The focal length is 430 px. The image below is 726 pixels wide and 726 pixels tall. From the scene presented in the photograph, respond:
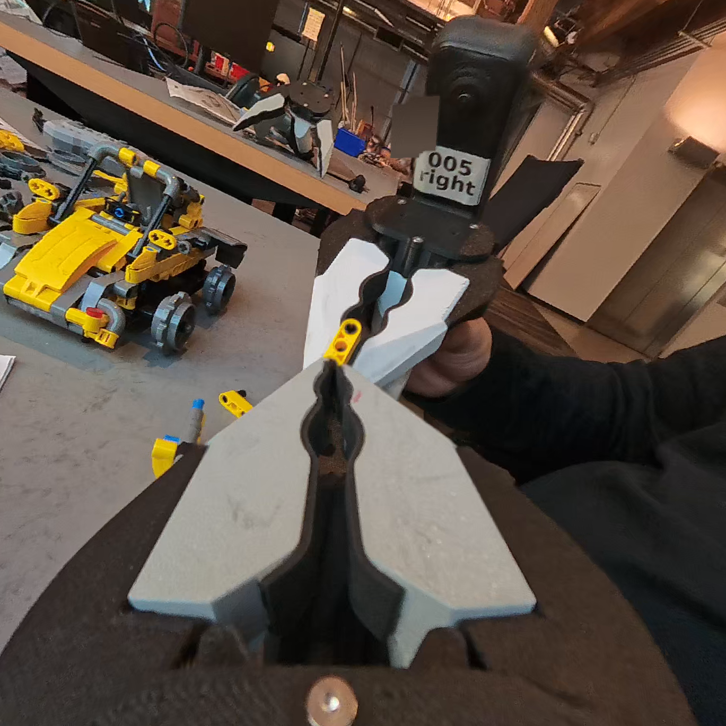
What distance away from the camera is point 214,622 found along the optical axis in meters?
0.058

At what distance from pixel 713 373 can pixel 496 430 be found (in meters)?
0.152

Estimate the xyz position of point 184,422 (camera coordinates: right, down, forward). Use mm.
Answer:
(-96, 34, 220)

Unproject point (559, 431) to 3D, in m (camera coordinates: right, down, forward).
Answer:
(0.153, 0.058, 0.343)

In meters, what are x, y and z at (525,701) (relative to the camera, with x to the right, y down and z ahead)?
(0.019, 0.040, 0.047)

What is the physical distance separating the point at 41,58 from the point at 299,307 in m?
0.618

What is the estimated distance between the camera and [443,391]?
30.2 centimetres

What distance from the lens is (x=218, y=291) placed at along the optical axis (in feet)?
1.051

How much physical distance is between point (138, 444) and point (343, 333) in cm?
11.5

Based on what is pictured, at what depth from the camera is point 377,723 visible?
44 mm

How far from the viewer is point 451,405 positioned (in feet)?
1.105

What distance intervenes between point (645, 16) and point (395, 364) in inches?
282.96

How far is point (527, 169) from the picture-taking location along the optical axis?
140.6 cm

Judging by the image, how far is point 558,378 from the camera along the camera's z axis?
34.3 cm

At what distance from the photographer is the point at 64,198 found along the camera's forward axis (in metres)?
0.255

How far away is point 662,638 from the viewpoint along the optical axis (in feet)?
0.504

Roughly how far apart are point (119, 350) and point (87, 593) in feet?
0.718
